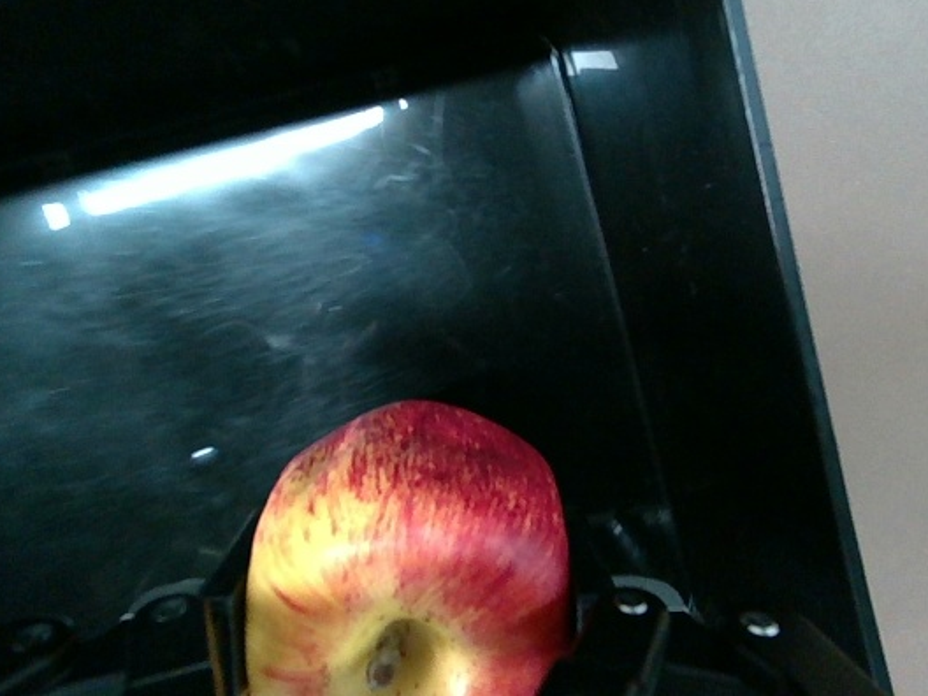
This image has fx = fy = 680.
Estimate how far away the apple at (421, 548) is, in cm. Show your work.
Actual size: about 5.9 cm
Endpoints: (252, 548), (568, 548)
Size in the image = 568 - 252 = 316 px
Distance from the camera = focal length * actual size / size in the image = 680 * 5.9 / 316 = 12.7 cm
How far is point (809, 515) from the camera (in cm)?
15.7
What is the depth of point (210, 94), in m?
0.20
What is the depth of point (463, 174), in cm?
22.9
